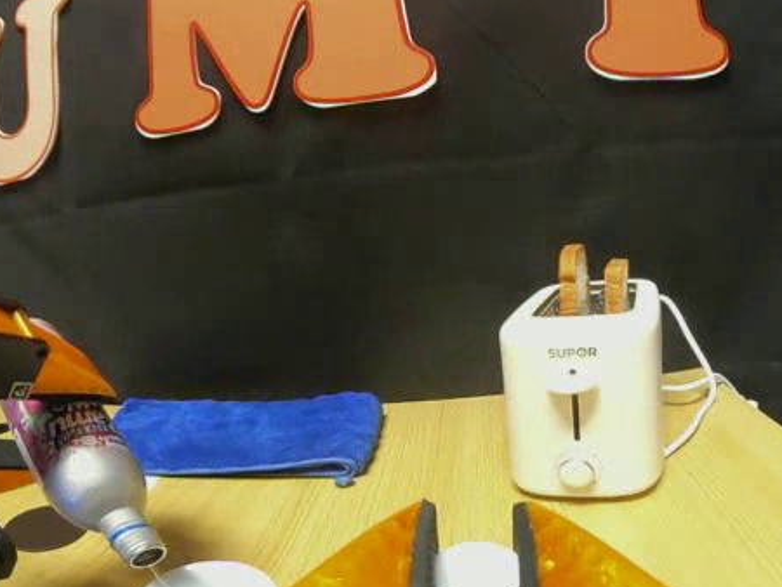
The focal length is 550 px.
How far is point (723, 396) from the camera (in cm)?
53.6
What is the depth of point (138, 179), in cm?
57.4
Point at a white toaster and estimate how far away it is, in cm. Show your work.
Position in the image: (581, 360)
Edges: (505, 393), (661, 386)
Size in the image = √((661 − 505)² + (393 − 386)²) = 156 px
Actual size ≈ 11.5 cm
Distance = focal length × actual size ÷ size in the image = 550 × 11.5 ÷ 156 = 40.5 cm
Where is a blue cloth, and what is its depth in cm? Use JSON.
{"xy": [311, 435], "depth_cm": 52.8}
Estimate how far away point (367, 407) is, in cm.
59.7
